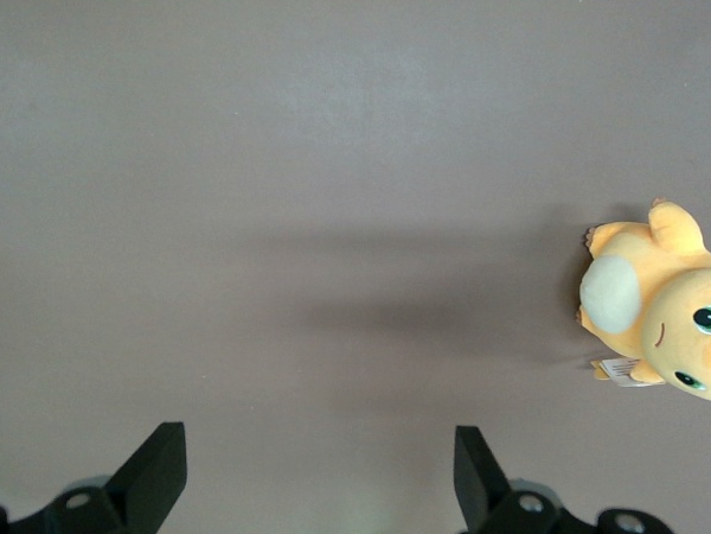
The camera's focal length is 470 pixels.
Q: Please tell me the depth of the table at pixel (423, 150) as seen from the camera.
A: ~53.6 centimeters.
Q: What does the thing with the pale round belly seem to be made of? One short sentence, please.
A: It seems to be made of soft, fuzzy fabric.
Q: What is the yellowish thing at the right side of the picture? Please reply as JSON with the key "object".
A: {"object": "plush toy"}
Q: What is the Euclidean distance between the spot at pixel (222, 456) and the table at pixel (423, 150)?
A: ~49.2 centimeters.
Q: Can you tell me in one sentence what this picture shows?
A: A yellow-orange plush toy with a smiling face lies on a plain grey surface at the right, with two black gripper fingers reaching in from the bottom.
